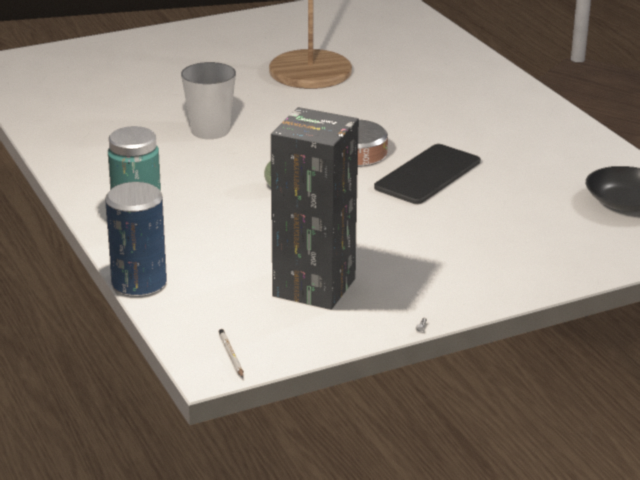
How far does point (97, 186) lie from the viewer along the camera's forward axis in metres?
2.018

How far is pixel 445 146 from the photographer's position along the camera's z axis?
210.9cm

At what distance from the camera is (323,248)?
67.71 inches

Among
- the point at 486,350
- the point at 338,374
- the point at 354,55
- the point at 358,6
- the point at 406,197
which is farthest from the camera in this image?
the point at 486,350

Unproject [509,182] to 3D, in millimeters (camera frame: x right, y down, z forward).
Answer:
(255, -77, 2035)

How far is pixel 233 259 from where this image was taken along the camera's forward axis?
185.6 cm

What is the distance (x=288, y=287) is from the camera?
1.766 m

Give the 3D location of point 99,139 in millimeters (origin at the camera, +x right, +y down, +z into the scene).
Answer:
(-312, -142, 2140)

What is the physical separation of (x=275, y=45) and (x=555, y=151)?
0.549 m

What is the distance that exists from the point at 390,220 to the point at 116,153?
1.186 ft

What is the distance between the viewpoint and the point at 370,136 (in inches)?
81.66

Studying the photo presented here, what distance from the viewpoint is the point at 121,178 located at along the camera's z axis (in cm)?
185.7

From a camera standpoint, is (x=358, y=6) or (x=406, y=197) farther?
(x=358, y=6)

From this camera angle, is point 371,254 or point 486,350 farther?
point 486,350

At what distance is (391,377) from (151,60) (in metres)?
0.861

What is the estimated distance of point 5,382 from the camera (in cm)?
289.0

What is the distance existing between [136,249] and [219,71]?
19.11 inches
